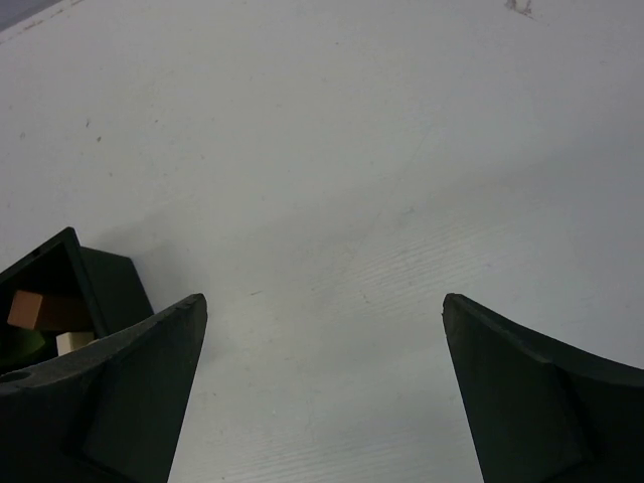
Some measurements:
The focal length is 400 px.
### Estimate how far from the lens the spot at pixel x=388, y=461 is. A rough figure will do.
11 inches

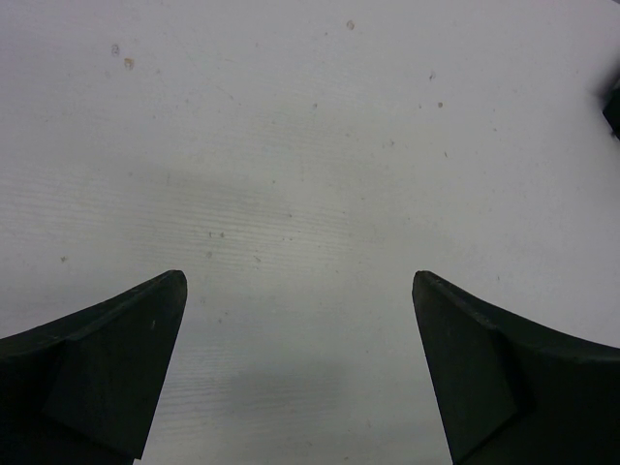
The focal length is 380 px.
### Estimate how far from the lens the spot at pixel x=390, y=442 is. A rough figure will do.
12 inches

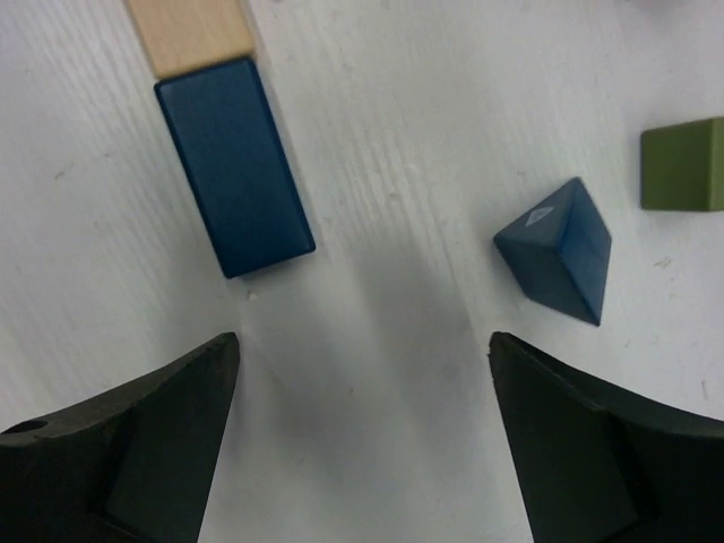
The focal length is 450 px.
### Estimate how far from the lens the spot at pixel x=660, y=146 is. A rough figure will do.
6 inches

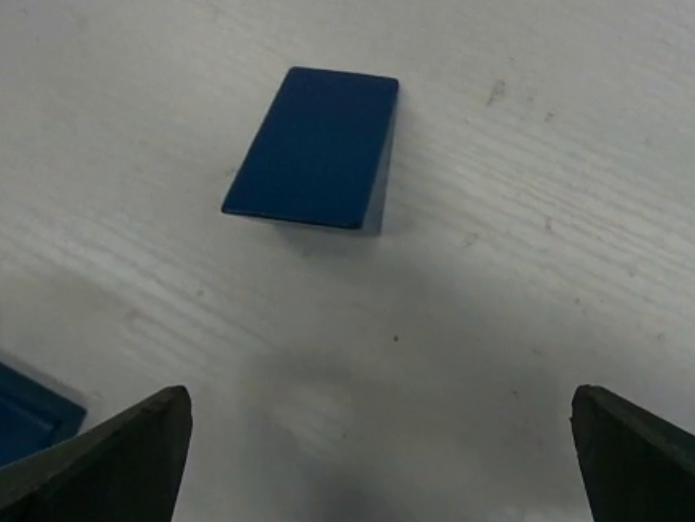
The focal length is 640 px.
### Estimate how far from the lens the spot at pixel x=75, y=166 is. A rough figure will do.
7 inches

